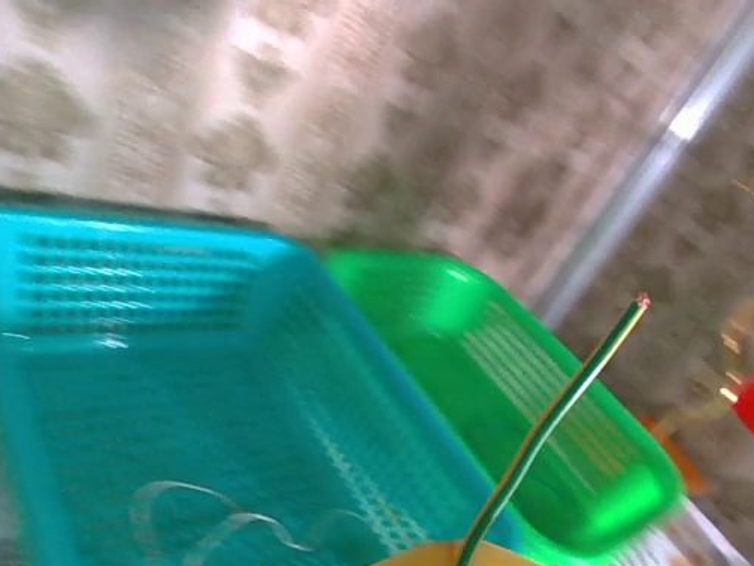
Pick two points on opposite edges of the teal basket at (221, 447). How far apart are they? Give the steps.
Real span ≈ 26.2 cm
Edges: (7, 466), (400, 364)
Span in the image = √((400 − 7)² + (466 − 364)²) = 406 px
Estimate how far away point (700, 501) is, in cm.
78.3
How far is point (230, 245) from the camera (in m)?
0.49
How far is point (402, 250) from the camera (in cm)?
68.0
